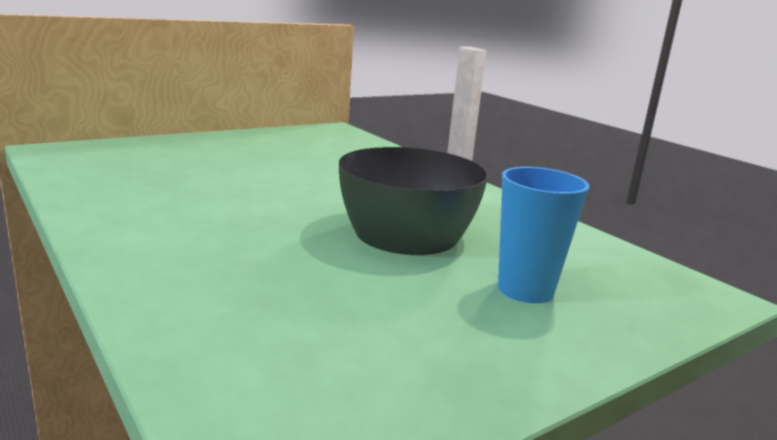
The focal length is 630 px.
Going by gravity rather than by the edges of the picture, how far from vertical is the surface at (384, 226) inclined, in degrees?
19
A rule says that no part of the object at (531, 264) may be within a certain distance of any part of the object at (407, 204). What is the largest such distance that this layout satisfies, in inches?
2
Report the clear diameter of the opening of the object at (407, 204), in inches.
6
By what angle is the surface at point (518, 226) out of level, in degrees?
84
